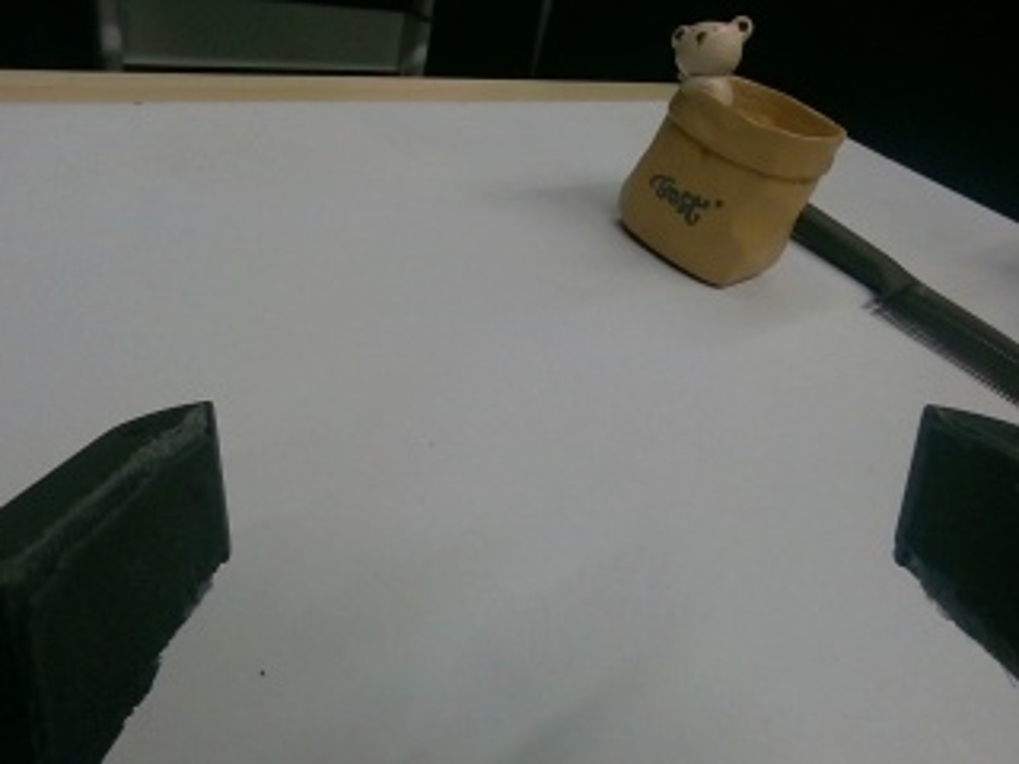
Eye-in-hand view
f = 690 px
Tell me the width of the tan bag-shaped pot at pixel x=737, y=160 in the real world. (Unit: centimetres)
7.3 centimetres
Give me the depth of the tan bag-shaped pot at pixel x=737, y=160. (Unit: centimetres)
29.7 centimetres
